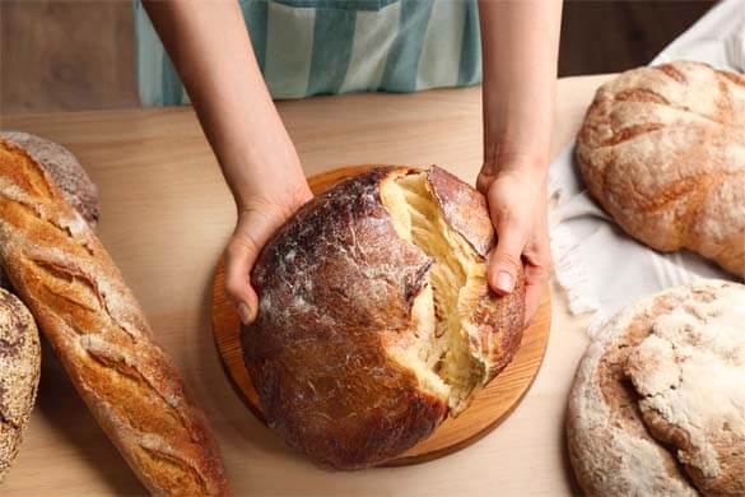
### what is distance of the round sourdough loaf located at column 377, row 315 to the camera
In metres, please.
1.07

### What is the depth value of point column 110, row 375? In metres, please.
1.17

### What's the z-distance of the round wooden board located at column 448, row 428 from the camera? In metres, please.
1.23

